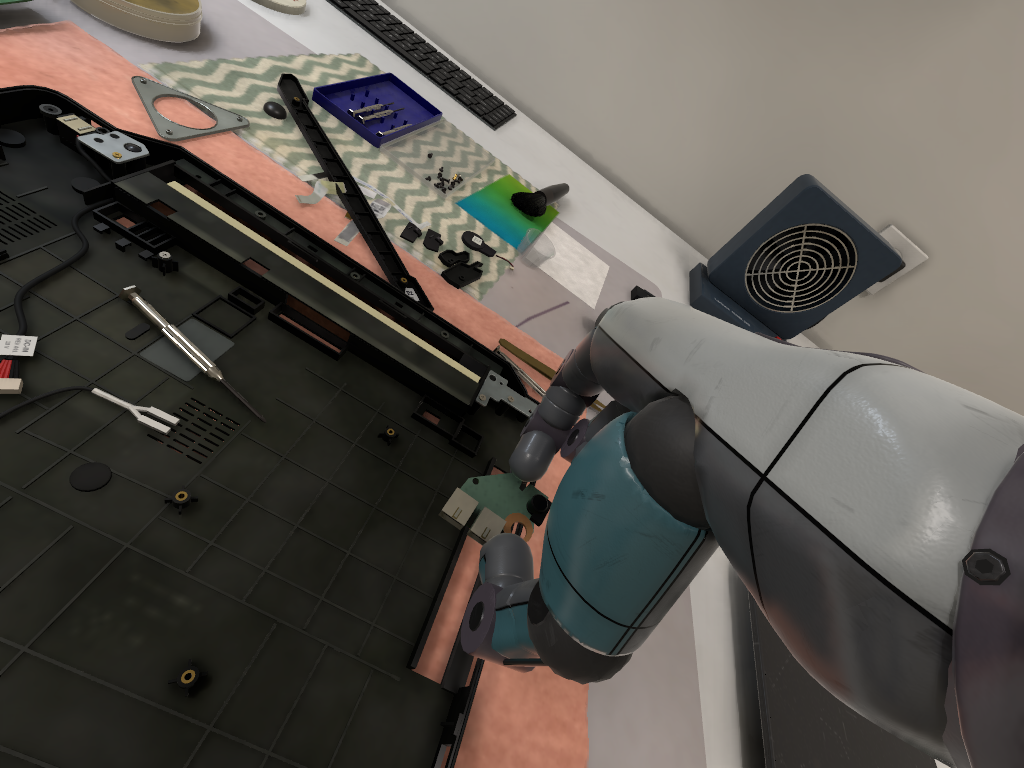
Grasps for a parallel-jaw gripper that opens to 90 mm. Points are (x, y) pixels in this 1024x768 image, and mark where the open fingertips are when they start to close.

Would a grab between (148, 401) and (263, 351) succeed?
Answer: Yes

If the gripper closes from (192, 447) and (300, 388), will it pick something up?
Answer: No

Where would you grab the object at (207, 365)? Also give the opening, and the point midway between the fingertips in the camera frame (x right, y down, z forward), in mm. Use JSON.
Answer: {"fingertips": [[127, 363], [210, 317]], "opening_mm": 44, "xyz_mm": [-167, -22, 215]}

